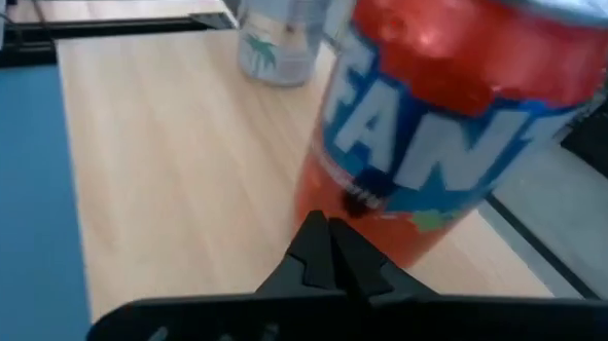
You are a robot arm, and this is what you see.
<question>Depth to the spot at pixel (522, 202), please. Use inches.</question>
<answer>66 in</answer>
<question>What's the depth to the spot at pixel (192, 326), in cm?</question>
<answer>3 cm</answer>
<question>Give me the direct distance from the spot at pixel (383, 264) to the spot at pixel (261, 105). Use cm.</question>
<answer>16 cm</answer>
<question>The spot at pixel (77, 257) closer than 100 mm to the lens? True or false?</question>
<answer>false</answer>
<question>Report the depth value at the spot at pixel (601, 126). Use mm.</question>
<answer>1930 mm</answer>
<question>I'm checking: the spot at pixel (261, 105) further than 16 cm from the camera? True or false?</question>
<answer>true</answer>
